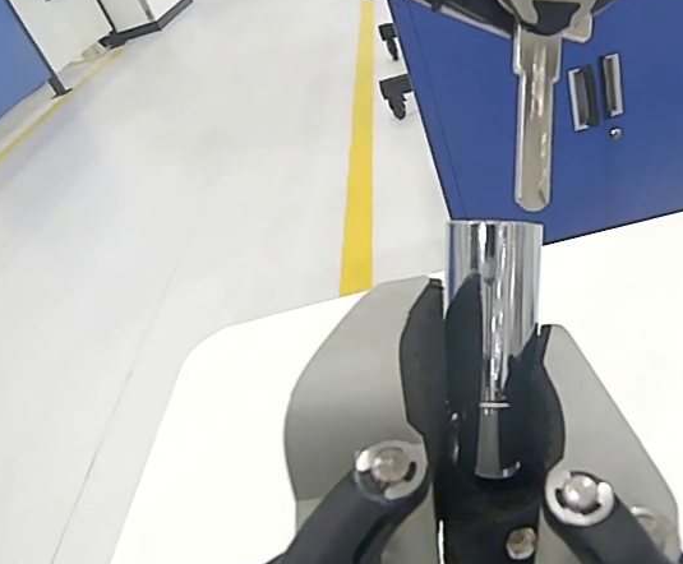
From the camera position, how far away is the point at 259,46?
455.1 centimetres

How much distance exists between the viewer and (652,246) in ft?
1.800

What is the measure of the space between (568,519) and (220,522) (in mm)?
447

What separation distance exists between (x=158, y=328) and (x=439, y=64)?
1.308m

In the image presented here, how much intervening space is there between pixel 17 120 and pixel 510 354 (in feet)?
18.866

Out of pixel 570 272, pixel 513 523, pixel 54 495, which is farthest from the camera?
pixel 54 495

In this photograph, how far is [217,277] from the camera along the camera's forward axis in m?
2.147

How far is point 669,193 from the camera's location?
1.163 meters

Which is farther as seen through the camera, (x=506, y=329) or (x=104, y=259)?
(x=104, y=259)

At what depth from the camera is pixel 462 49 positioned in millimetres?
1020

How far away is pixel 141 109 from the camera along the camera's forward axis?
4.231 m

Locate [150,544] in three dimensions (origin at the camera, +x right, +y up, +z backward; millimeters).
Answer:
(-146, -201, -491)

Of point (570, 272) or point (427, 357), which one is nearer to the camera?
point (427, 357)

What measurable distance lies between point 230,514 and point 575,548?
0.447m

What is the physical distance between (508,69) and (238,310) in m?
1.165

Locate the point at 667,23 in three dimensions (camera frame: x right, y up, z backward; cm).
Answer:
(54.8, 45.0, -98.1)

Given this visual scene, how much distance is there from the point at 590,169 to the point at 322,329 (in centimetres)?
75.7

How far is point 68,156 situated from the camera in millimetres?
3932

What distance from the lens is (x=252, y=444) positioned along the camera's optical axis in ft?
1.770

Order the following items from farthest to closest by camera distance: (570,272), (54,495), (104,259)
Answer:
(104,259)
(54,495)
(570,272)

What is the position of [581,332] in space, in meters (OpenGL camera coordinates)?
(0.203, -0.042, -0.495)

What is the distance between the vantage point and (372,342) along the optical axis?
11.1 cm

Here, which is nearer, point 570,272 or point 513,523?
point 513,523
